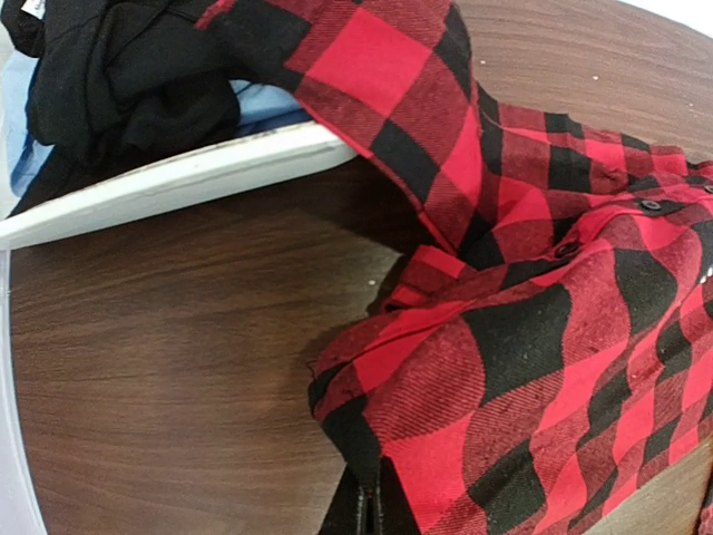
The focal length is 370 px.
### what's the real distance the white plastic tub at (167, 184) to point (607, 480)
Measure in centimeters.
~30.0 centimeters

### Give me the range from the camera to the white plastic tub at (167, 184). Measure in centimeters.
It's 13.6 centimeters away.

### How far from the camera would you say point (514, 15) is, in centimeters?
Approximately 25.7 centimeters.

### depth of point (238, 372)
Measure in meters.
0.202 meters, roughly.

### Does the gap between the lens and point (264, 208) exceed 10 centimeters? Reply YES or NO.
YES.

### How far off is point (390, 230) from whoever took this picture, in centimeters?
I'd say 22.0 centimeters.

